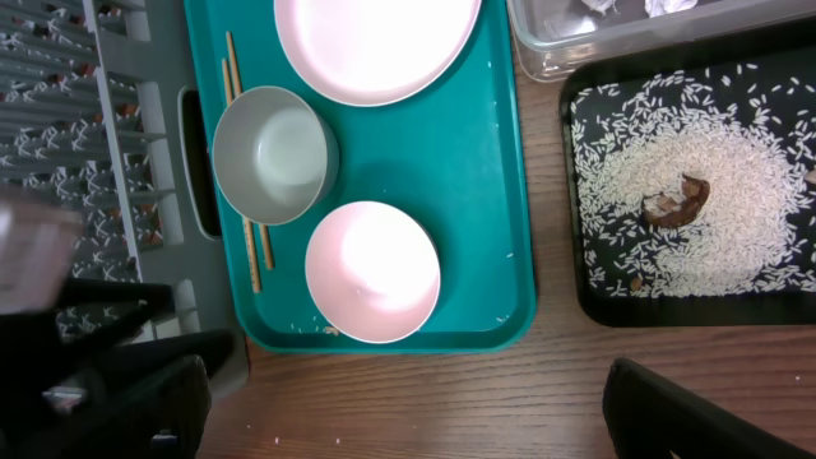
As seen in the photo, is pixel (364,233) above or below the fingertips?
Pixel (364,233) appears above the fingertips in the photo.
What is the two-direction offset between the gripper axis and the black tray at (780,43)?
It's 24.6 cm to the right and 6.9 cm up in the gripper's frame.
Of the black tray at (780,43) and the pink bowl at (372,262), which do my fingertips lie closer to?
Should be the pink bowl.
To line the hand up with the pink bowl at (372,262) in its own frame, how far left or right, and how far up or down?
In gripper coordinates, pointing the fingers straight at the pink bowl at (372,262) calls for a shift of 3.1 cm to the left and 11.8 cm down.
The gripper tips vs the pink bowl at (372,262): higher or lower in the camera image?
The gripper tips are lower in the camera image.
